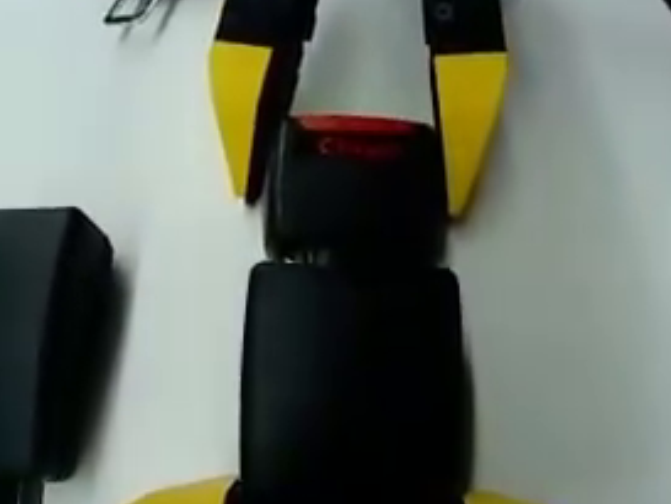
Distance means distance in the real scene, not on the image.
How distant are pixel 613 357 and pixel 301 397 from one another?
9.6cm

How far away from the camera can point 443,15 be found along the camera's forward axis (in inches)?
5.23

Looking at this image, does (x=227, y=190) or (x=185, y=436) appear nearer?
(x=185, y=436)

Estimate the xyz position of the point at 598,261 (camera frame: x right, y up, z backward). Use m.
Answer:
(0.084, -0.003, -0.151)

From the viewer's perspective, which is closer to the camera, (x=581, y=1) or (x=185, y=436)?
(x=185, y=436)

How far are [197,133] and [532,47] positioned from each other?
0.472 feet

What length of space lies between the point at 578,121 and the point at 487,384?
112 millimetres

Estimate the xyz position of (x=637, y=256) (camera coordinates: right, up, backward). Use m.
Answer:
(0.100, -0.002, -0.152)

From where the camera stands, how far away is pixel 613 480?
4.64 inches

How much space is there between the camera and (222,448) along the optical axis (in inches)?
4.85

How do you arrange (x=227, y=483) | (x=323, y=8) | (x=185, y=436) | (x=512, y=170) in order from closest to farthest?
(x=227, y=483) < (x=185, y=436) < (x=512, y=170) < (x=323, y=8)

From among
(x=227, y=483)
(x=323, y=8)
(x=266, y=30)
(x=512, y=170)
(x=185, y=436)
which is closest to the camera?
(x=227, y=483)

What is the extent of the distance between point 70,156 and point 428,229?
5.07 inches

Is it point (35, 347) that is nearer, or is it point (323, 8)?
point (35, 347)

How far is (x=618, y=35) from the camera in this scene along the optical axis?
0.700 ft

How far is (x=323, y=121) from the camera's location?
0.140 metres

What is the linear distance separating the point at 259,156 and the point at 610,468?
0.138m

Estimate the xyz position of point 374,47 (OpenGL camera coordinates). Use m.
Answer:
(0.016, 0.082, -0.198)

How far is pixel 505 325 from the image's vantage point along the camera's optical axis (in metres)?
0.141

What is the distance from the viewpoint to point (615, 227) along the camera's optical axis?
0.158 metres

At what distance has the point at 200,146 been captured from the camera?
17.1cm

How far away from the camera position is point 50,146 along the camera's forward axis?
17.2 cm

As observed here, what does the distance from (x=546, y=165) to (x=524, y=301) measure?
5.4cm
